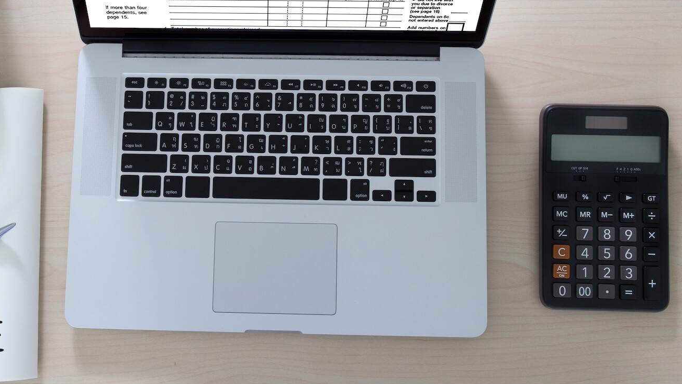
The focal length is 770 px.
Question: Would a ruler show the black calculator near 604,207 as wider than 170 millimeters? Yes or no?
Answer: no

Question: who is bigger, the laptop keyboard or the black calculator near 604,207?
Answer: the laptop keyboard

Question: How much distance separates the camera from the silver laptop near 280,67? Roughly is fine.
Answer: approx. 670 millimeters

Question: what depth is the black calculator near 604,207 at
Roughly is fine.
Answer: approx. 655 millimeters

